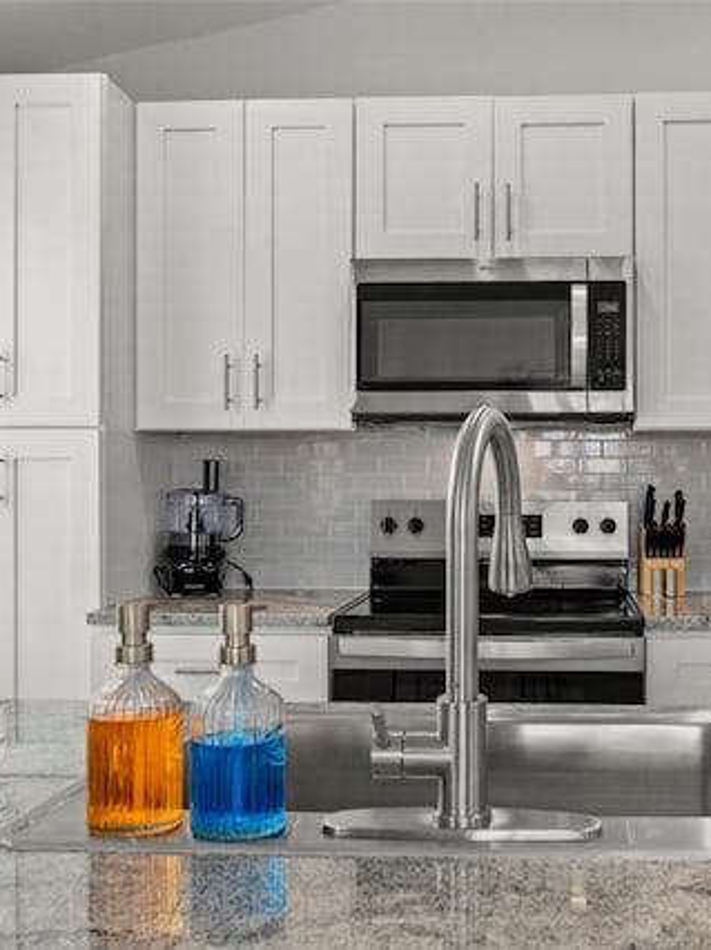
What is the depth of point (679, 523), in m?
3.430
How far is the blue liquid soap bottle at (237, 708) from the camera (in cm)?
107.0
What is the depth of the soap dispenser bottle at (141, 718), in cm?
108.6
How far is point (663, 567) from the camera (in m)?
3.422
